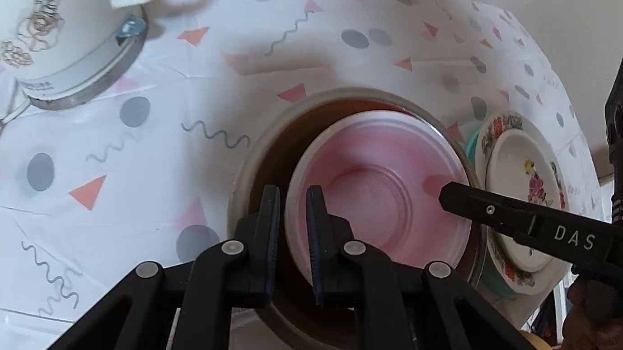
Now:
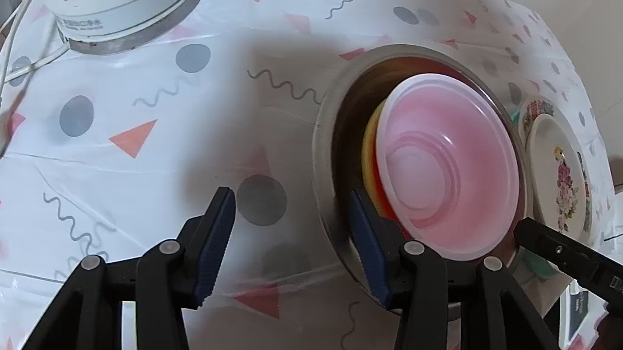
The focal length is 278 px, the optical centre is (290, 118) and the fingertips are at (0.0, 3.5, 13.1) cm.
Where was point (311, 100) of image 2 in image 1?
[245, 148]
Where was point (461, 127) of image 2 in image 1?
[405, 157]
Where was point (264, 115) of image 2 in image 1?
[199, 167]
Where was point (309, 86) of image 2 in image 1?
[244, 133]
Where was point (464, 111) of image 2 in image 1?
[406, 142]
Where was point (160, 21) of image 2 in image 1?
[105, 75]
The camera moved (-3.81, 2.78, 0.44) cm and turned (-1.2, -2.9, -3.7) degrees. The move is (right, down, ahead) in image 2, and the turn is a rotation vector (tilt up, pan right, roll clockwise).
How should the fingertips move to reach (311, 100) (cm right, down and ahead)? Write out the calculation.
In image 1: (245, 148)
Lens distortion: small
With the camera's turn undone = (245, 148) rotated by (1.2, 2.9, 3.7) degrees = (258, 139)
Shift in x = 258 − 311 = -53 px
Pixels from centre = 258 − 290 = -32 px
Depth = (focal length × move right − pixels from centre × move ahead) ÷ shift = (278 × (-3.81) − (-32) × 0.44) ÷ (-53) = (-1059.18 − (-14.08)) ÷ (-53) = -1045.1 ÷ (-53) = 19.7 cm
Right of the camera = (x − centre x) × depth ÷ focal length = (311 − 290) × 19.7 ÷ 278 = 1.5 cm
Down from the camera = (y − centre y) × depth ÷ focal length = (100 − 118) × 19.7 ÷ 278 = -1.3 cm
From the fingertips = (right, down, depth) − fingertips = (1.5, -1.3, 19.7) − (0.0, 3.5, 13.1) = (1.5, -4.8, 6.6) cm
Between the fingers? no
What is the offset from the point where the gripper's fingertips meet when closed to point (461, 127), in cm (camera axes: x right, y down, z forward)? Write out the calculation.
In image 1: (405, 157)
Lens distortion: too large to triangulate
Estimated depth ≈ 16.9 cm
Right of the camera ≈ 12.1 cm
Down from the camera ≈ 0.6 cm
From the fingertips = (right, down, depth) − fingertips = (12.1, 0.6, 16.9) − (0.0, 3.5, 13.1) = (12.1, -2.9, 3.8) cm
Between the fingers? no
